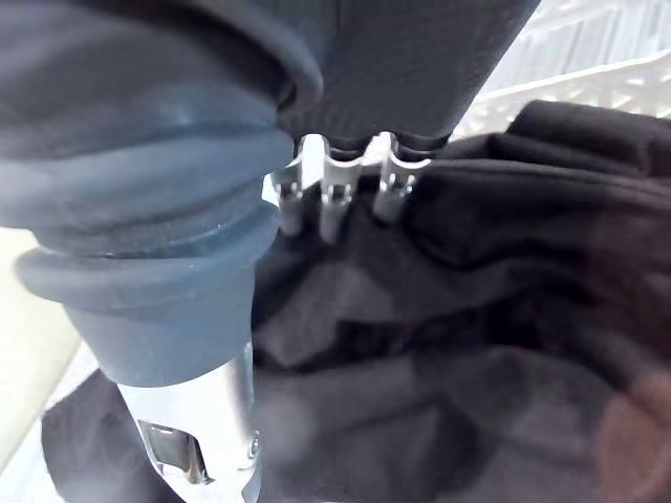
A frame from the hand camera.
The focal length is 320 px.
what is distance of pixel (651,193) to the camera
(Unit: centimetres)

The depth is 12.5 cm.

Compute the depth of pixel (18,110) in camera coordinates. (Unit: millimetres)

38 mm, roughly.

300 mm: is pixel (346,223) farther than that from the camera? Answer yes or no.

no

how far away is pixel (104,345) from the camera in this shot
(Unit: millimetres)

Estimated at 64 mm.

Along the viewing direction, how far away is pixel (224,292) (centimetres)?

Its depth is about 6.6 cm.

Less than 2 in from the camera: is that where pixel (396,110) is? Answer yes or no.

no

